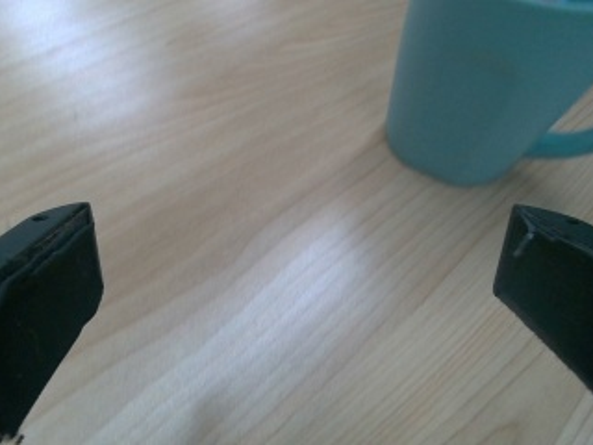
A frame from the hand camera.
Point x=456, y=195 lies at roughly 21.7 centimeters from the camera.
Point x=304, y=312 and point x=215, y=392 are 4.9 centimeters apart.
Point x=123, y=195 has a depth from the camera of 20.5 centimeters.
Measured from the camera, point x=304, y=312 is 17.7 centimeters away.
